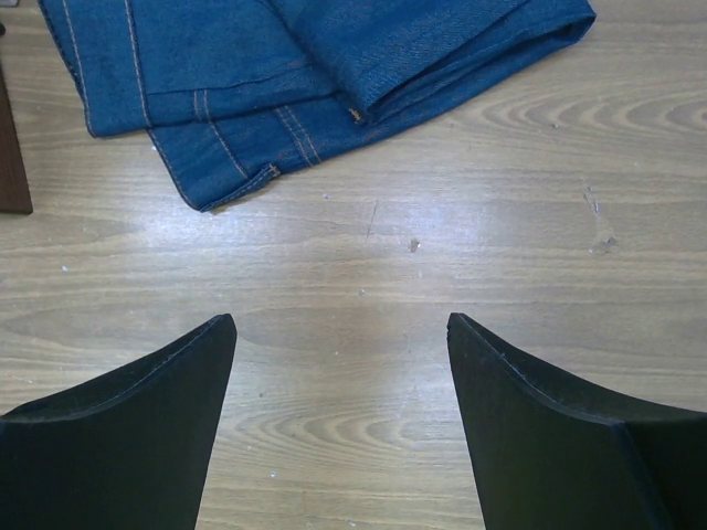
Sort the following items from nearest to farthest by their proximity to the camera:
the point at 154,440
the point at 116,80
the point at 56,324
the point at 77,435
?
the point at 77,435, the point at 154,440, the point at 116,80, the point at 56,324

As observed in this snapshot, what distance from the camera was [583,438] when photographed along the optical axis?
0.06m

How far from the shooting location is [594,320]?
0.29 m

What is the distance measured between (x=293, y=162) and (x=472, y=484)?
9.68 inches

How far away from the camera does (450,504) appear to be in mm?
295

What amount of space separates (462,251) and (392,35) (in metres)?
0.14

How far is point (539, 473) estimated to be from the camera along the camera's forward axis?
0.249ft

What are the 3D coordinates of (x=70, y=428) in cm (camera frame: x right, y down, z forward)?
(-4.3, 2.4, 6.5)

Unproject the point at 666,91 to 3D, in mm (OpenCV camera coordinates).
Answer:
(205, -117, 284)

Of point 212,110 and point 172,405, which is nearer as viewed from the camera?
point 172,405

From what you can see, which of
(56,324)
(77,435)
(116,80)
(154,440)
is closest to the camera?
(77,435)

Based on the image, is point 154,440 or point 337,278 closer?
point 154,440

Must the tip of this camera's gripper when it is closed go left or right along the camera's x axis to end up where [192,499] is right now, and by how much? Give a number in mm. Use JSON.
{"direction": "left", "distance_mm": 36}

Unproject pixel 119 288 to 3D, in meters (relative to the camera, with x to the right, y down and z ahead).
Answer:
(-0.162, 0.015, 0.294)

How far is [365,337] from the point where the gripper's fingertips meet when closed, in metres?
0.15

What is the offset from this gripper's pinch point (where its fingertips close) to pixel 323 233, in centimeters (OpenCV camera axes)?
(-1.6, -4.2, 14.1)

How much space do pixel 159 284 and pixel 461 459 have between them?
23.7 cm

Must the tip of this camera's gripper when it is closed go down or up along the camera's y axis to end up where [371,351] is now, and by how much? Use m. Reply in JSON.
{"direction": "down", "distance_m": 0.037}

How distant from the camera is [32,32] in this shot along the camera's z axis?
28.9 centimetres

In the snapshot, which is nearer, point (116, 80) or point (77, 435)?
point (77, 435)

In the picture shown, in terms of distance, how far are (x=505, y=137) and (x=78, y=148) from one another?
28.7 cm

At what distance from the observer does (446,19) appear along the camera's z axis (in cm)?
24.4

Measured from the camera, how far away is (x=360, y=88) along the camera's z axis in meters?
0.24

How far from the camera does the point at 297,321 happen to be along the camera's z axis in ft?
0.96

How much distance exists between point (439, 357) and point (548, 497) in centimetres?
22.1

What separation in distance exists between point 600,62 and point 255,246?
0.26 meters

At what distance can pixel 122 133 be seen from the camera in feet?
0.93
